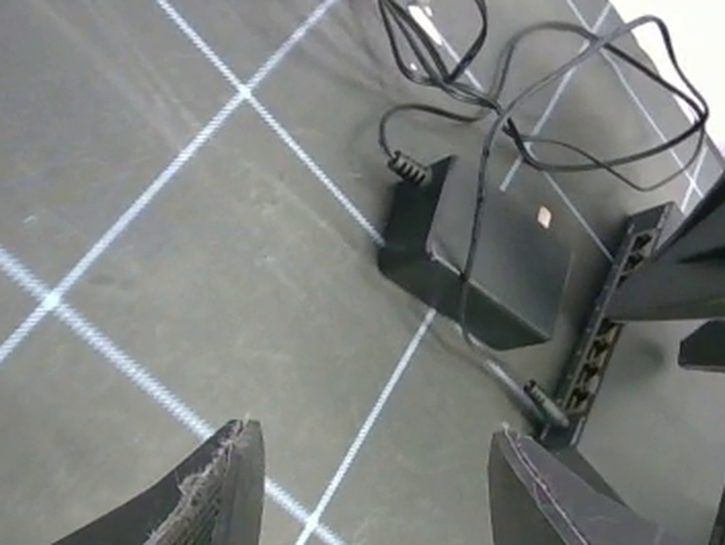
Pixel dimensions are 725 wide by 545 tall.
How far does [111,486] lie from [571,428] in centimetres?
18.6

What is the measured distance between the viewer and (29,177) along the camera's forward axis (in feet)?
0.774

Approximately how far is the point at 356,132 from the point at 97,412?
0.484 ft

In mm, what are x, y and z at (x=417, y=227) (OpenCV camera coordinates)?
(20, -16, 297)

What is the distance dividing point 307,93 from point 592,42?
20.1 centimetres

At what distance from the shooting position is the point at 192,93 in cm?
27.7

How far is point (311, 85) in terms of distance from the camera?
0.309 meters

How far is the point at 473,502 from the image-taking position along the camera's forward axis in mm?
308

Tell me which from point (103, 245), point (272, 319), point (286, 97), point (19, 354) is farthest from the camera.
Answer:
point (286, 97)

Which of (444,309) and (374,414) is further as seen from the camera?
(444,309)

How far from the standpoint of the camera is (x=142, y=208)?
25.5 cm

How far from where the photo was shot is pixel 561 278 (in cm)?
32.5

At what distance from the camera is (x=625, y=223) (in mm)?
417

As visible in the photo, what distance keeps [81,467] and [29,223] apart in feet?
0.231

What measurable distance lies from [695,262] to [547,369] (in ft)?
0.264

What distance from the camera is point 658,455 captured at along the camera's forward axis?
349 millimetres

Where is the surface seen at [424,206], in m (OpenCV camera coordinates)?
(0.023, -0.024, 0.300)

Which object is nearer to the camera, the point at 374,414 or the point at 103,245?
the point at 103,245

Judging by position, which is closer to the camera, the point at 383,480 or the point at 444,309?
the point at 383,480

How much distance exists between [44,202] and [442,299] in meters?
0.146

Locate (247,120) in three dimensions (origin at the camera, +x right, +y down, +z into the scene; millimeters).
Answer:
(-40, -52, 287)

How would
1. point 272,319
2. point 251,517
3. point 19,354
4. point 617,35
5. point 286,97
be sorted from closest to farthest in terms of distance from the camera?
1. point 251,517
2. point 19,354
3. point 272,319
4. point 286,97
5. point 617,35

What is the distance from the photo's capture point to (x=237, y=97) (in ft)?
0.943
